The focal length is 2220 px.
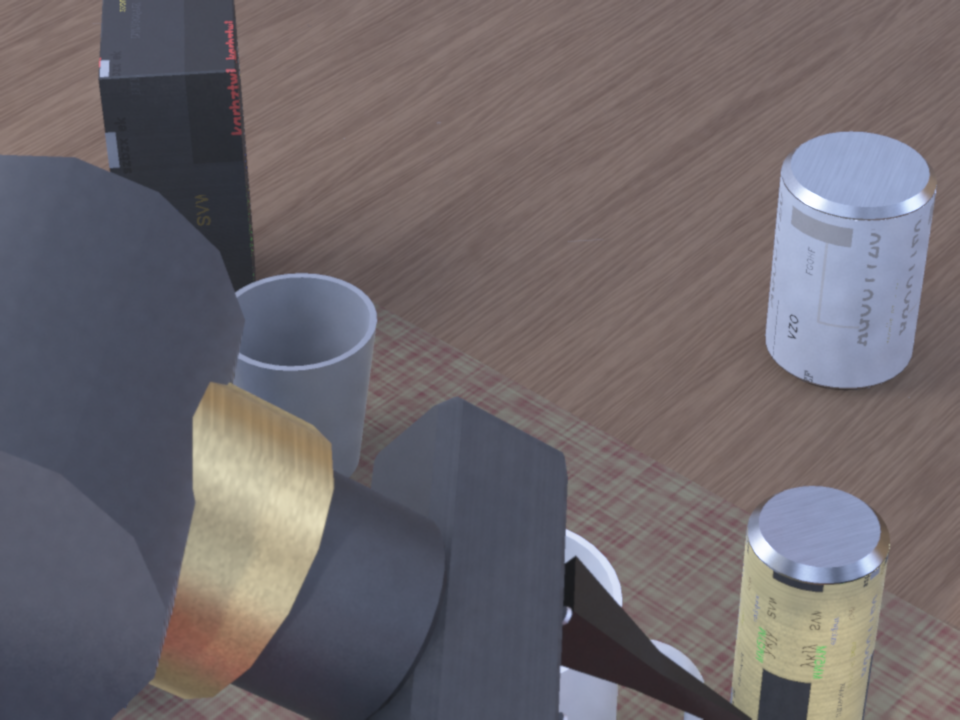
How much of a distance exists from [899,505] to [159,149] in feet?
1.266

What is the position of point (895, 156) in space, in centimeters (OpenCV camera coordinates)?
(20.1, -9.8, 107.4)

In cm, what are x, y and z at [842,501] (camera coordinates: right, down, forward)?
(13.7, 5.3, 83.9)

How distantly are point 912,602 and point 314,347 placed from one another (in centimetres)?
30.3

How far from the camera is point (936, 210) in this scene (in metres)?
1.233

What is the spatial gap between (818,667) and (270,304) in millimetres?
338

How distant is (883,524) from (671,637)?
16.5 centimetres

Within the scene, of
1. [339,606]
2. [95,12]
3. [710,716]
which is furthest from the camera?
[95,12]

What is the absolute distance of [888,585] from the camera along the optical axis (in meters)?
0.998

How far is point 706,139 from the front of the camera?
129.1 cm

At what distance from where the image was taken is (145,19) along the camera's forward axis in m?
1.066

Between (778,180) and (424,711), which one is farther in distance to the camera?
(778,180)

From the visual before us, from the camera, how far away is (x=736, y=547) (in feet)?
3.331

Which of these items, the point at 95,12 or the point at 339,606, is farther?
the point at 95,12

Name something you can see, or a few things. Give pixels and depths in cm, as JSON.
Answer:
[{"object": "can", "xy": [849, 259], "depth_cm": 105.4}]

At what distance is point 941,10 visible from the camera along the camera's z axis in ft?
4.626

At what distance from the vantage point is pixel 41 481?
47.1 cm

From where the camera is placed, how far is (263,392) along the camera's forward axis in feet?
3.281
